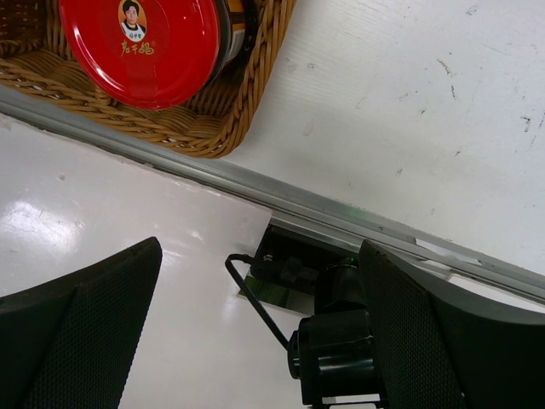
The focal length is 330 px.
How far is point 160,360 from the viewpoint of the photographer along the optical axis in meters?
0.497

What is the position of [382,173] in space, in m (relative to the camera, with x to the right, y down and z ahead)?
(0.102, -0.034, 0.309)

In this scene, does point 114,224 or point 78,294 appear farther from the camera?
point 114,224

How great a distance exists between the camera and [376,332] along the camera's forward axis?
123mm

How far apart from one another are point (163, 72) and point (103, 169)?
0.748 feet

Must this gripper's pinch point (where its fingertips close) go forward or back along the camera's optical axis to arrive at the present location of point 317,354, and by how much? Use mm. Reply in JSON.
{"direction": "forward", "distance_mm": 100}

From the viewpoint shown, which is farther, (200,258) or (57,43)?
(200,258)

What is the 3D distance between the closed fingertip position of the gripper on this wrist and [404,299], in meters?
0.070

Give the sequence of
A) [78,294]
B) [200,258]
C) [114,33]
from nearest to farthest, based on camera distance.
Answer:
[78,294] < [114,33] < [200,258]

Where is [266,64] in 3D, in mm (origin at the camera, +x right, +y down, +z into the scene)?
(-4, -92, 211)

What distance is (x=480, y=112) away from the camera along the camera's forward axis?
27.1 cm

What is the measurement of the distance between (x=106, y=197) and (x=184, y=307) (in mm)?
170

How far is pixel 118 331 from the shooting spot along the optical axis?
11.1 cm

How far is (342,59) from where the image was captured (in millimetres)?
261

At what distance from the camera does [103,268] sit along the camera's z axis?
0.349 ft

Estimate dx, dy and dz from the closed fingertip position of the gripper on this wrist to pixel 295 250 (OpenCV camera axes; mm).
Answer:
(30, 28, 210)

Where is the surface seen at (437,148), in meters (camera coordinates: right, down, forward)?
(0.144, -0.053, 0.290)

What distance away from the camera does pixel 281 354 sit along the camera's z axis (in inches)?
18.07

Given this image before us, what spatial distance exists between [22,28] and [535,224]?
18.65 inches

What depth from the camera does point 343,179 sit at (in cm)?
31.6

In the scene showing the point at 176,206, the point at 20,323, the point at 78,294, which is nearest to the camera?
the point at 20,323

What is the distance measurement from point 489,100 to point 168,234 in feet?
1.073

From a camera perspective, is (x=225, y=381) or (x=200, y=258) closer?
(x=200, y=258)

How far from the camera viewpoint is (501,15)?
0.774 feet

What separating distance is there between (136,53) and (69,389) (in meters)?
0.123

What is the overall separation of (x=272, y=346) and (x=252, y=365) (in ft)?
0.184

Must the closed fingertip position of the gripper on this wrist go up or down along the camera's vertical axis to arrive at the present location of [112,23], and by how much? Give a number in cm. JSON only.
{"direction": "up", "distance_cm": 9.1}
